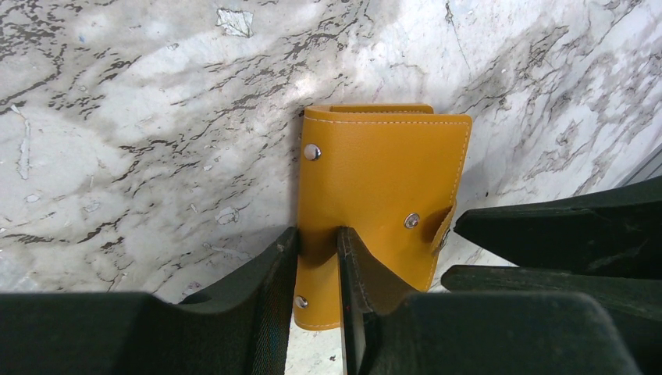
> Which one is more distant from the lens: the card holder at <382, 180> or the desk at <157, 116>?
Farther: the card holder
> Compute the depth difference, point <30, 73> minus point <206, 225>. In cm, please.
Roughly -4.1 cm.
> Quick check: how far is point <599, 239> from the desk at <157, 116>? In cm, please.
Around 19.0 cm, point to point.
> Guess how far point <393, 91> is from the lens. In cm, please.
15.3 cm, roughly.
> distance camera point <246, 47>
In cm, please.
It's roughly 11.2 cm from the lens.
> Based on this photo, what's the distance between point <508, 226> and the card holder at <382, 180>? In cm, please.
Looks like 7.3 cm.
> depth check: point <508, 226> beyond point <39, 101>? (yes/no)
yes
